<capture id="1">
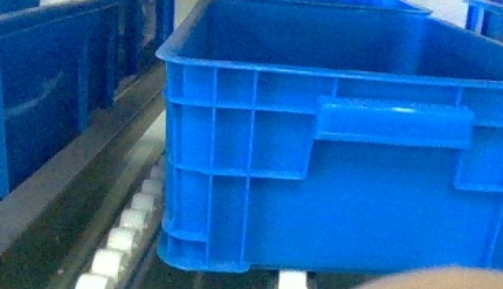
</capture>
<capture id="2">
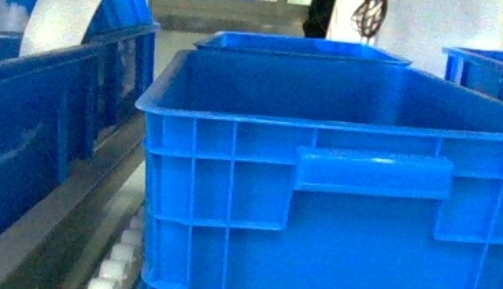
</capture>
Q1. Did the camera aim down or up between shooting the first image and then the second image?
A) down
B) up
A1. B

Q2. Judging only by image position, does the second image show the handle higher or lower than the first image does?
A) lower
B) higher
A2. A

